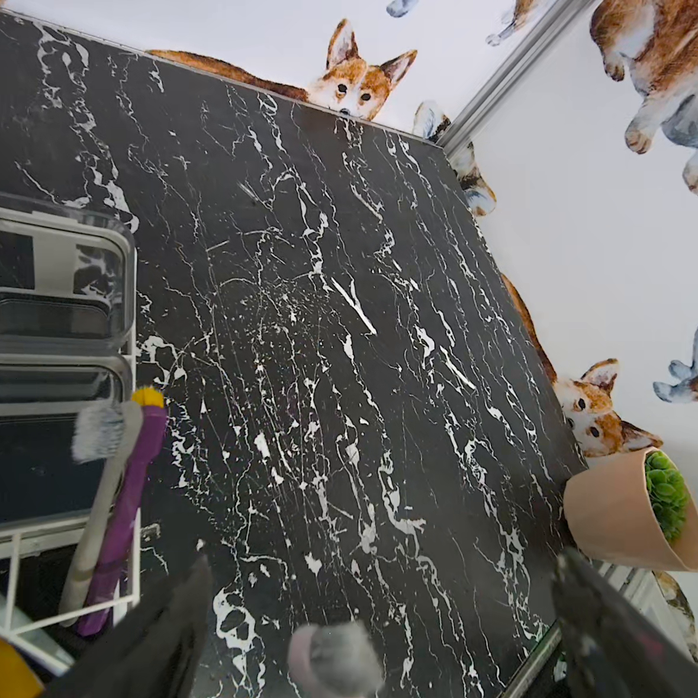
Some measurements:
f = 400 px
**Which horizontal and vertical shift centers the end effector on the purple toothbrush at [154, 418]? Reply in plain English.**
Jog 3.2 in to the left and 0.1 in up.

**Along the gripper's forward direction, how far do the fingertips have left to the purple toothbrush at [154, 418]? Reply in plain English.**
Around 2.1 in forward.

